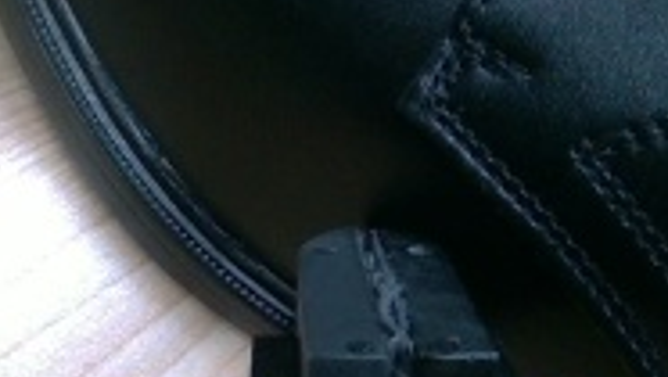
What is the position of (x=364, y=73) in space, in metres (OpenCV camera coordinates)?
(0.004, -0.014, 0.100)

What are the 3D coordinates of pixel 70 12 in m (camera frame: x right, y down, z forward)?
(-0.042, -0.028, 0.126)

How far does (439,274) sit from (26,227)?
0.238 feet

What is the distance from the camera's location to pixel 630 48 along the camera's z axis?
8.8 cm

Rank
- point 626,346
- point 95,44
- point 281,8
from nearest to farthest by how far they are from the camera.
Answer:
point 626,346 → point 281,8 → point 95,44

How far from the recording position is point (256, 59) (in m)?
0.108

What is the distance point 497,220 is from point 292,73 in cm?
3.7

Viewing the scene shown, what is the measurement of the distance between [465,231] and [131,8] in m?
0.063

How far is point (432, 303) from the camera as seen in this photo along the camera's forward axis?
83mm

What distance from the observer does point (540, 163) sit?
0.091 meters

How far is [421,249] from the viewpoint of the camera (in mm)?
92

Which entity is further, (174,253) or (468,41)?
(174,253)

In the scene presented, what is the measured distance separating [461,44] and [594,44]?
15 mm

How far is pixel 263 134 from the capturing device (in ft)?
0.356

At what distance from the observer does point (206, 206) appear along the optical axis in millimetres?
125

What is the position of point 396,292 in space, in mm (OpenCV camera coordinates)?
(7, 11, 85)

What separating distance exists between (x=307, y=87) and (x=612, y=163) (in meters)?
0.040

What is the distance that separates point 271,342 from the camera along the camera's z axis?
0.096 m

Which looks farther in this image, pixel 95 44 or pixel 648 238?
pixel 95 44

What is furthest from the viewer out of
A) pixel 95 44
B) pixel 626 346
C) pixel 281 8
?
pixel 95 44

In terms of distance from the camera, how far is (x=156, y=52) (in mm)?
118

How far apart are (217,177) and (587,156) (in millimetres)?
54
